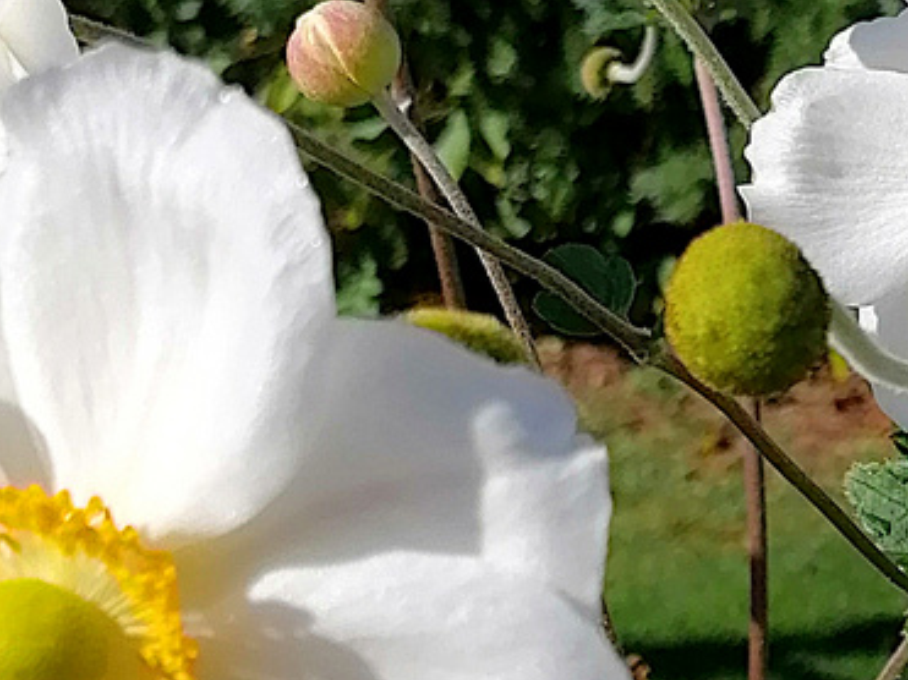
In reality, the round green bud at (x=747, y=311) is 0.4 in wide.
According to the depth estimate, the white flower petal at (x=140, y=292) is 6.5 in from the camera.
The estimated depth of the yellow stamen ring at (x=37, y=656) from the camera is 6.5 in.
